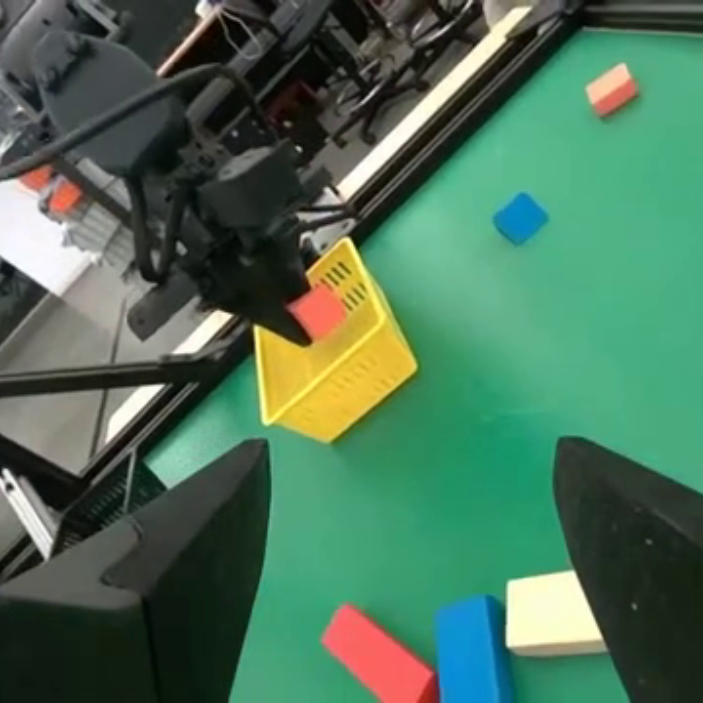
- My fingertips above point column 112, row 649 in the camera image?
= yes
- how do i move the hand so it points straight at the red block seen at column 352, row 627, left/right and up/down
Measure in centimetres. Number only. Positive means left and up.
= (+0.9, -19.4)
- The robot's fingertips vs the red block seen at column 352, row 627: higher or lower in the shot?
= higher
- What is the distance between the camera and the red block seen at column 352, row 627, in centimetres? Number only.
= 33.1
